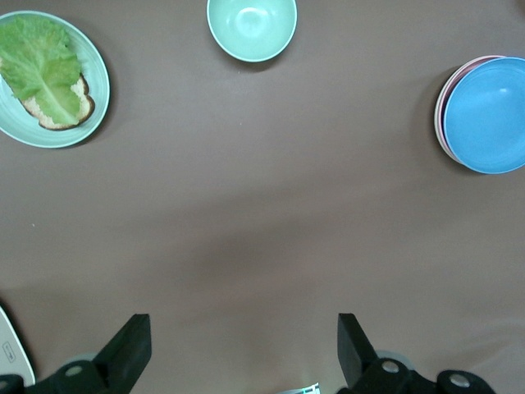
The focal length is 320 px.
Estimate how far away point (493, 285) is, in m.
0.680
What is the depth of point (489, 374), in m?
0.730
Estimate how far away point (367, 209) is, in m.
0.615
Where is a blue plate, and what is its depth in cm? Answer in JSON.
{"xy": [484, 123], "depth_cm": 59.4}
